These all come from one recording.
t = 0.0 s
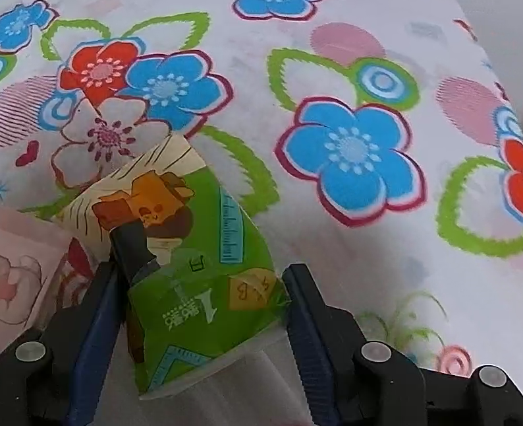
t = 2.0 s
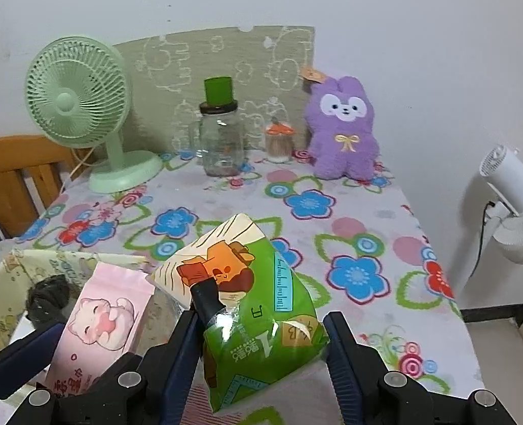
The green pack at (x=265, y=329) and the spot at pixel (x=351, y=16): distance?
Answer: about 653 mm
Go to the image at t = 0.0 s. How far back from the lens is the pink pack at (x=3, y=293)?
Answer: about 119 mm
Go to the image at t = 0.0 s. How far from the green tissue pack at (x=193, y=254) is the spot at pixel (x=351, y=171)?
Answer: about 114 mm
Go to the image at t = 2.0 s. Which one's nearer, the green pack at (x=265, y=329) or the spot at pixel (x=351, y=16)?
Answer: the green pack at (x=265, y=329)
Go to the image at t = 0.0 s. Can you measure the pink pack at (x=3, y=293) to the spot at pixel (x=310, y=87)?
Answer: about 195 mm
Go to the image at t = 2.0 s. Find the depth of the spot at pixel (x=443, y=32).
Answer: about 523 mm
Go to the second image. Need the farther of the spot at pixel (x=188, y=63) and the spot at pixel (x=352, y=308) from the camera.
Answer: the spot at pixel (x=188, y=63)
